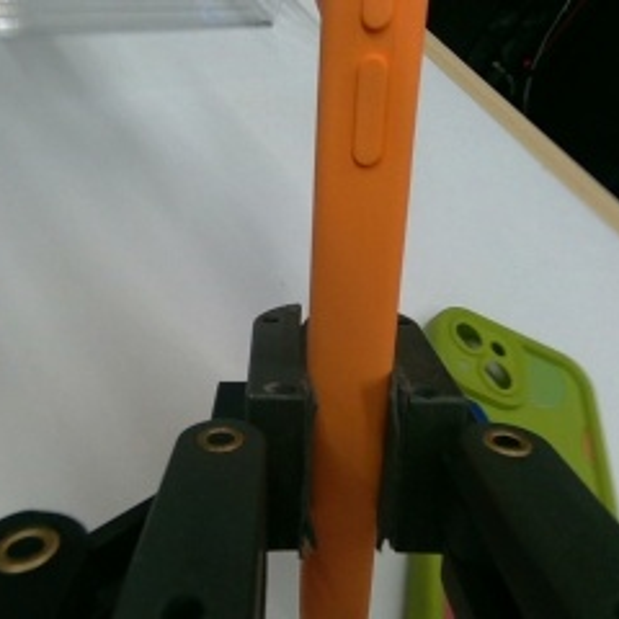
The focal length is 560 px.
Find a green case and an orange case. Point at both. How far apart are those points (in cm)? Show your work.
Green case: at (519, 388), depth ~ 21.3 cm
Orange case: at (362, 194), depth ~ 7.2 cm
Gap across the image ~ 9.3 cm
Depth gap = 21.3 - 7.2 = 14.1 cm
Straight-line distance = sqrt(gap across the image**2 + depth gap**2) = sqrt(9.3**2 + 14.1**2) = 16.9 cm
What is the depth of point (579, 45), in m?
1.409
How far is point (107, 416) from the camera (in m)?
0.162
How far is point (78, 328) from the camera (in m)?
0.175
